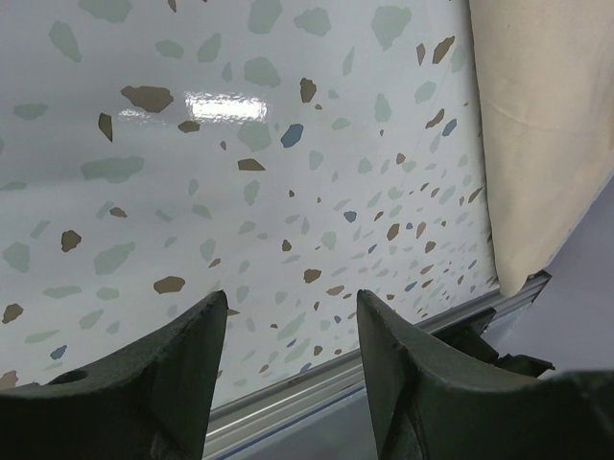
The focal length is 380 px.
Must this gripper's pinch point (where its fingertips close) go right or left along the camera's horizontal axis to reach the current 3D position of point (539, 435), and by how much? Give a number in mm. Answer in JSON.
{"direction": "right", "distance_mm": 32}

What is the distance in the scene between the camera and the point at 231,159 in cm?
20.3

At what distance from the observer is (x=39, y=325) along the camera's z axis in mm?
197

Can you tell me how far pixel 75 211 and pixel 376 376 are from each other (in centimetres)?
15.4

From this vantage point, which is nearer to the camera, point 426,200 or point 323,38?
point 323,38

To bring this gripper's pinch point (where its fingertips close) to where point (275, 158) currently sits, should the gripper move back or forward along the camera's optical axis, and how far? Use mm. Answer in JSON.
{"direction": "forward", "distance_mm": 71}

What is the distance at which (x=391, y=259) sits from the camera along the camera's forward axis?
1.191ft

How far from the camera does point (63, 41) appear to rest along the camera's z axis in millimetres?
136

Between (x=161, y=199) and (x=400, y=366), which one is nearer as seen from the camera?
(x=400, y=366)

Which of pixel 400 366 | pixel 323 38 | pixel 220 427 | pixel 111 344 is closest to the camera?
pixel 400 366

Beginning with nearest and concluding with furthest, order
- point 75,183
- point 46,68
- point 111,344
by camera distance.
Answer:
point 46,68 < point 75,183 < point 111,344

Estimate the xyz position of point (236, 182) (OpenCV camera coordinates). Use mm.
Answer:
(-44, -29, 214)

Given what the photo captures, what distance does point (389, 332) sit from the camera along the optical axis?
3.87 inches

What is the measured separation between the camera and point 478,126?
1.024ft

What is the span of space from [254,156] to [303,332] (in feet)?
0.645

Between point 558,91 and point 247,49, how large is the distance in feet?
0.800

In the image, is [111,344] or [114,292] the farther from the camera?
[111,344]

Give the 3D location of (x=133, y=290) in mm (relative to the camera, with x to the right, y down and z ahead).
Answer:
(-105, 34, 218)

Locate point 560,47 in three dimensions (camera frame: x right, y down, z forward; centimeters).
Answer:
(17.0, -12.7, 25.3)

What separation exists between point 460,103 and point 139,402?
11.35 inches

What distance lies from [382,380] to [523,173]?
307 mm

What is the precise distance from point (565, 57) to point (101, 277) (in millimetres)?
335

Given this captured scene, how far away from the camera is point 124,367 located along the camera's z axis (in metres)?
0.077

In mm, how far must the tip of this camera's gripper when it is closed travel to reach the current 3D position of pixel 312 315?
202

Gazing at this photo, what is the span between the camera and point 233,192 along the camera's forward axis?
216 millimetres

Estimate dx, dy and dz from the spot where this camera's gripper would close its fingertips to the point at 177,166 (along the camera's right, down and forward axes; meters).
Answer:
(-0.060, -0.058, 0.040)

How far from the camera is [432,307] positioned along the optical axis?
49.6 centimetres
